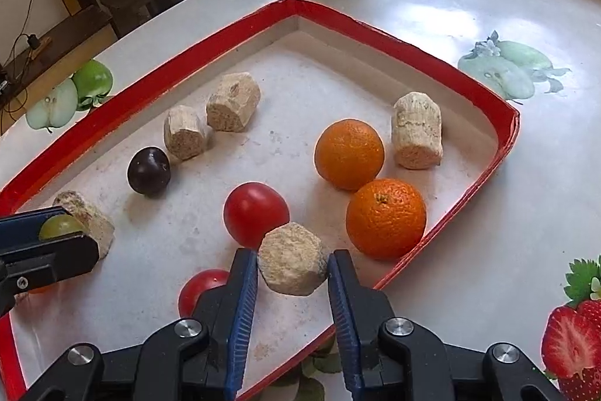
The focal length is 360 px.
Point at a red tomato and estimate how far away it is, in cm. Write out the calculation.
Pixel: (256, 208)
Endpoints: (229, 233), (277, 191)
Apparent size = sqrt((277 - 229)^2 + (233 - 191)^2) = 64 px
Physical size ≈ 2.9 cm
Distance = focal length * physical size / apparent size = 360 * 2.9 / 64 = 16.3 cm
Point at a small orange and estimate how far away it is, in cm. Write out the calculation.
Pixel: (385, 217)
Endpoints: (386, 178), (386, 259)
Apparent size = 259 - 178 = 81 px
Physical size ≈ 3.4 cm
Distance = focal length * physical size / apparent size = 360 * 3.4 / 81 = 15.1 cm
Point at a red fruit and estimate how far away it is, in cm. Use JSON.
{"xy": [570, 346], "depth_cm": 11.3}
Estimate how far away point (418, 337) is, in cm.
7.4
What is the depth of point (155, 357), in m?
0.067
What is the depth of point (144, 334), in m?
0.154
